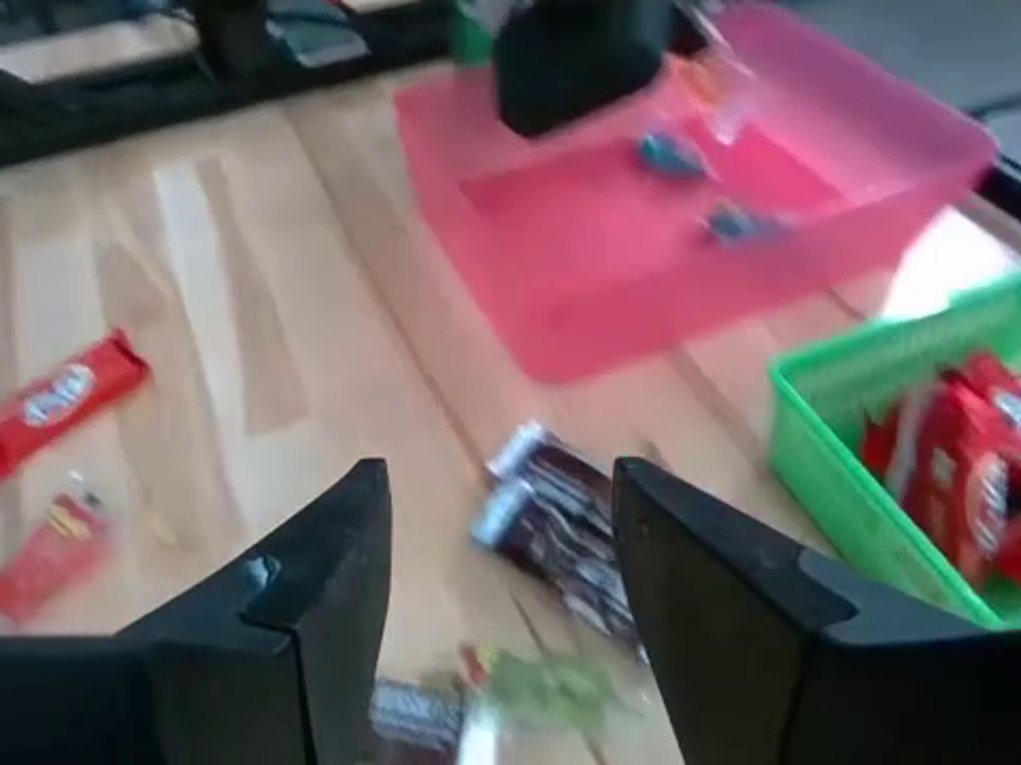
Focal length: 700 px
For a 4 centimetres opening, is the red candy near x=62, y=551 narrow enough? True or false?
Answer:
True.
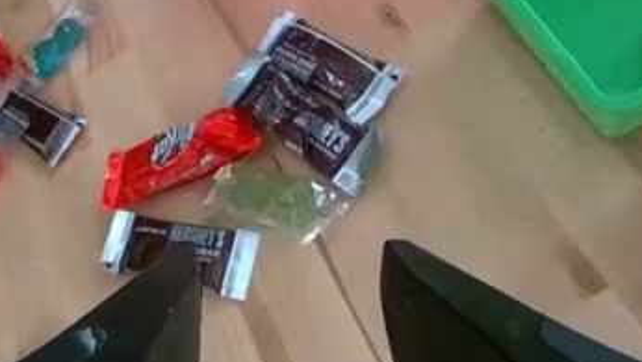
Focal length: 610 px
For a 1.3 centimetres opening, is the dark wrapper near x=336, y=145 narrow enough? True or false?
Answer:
False.
